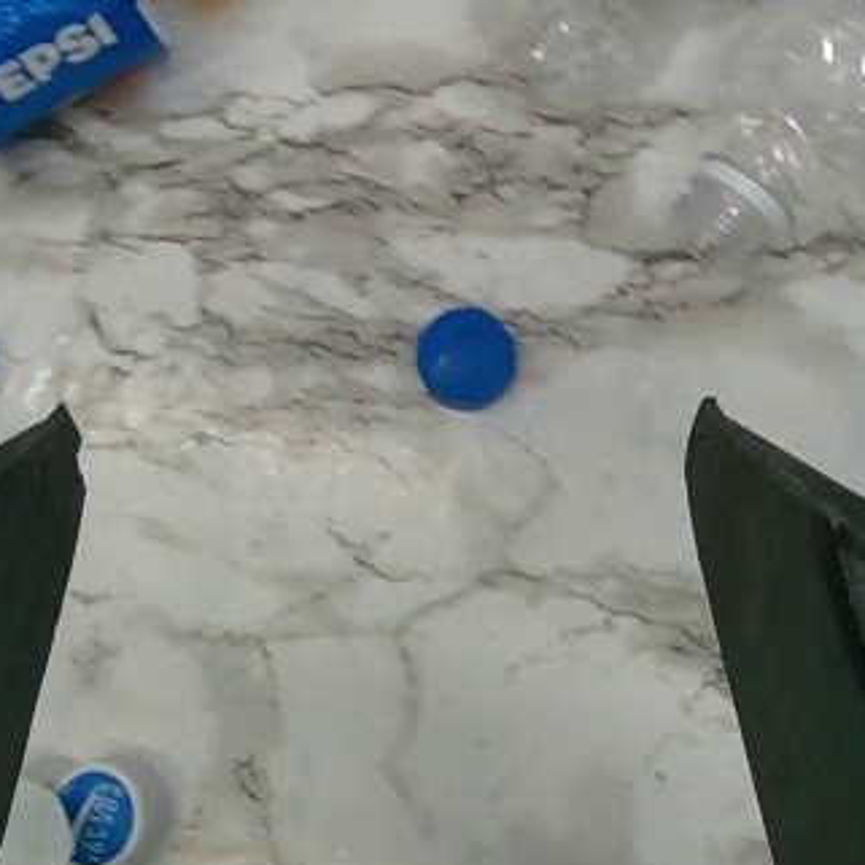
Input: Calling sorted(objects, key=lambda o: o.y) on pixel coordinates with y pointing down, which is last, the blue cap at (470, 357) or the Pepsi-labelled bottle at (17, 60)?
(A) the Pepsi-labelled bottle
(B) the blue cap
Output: B
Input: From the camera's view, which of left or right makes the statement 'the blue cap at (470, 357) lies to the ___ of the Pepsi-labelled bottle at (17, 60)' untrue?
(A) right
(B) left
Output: B
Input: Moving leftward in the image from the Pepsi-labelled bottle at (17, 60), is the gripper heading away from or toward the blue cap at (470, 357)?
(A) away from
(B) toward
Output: A
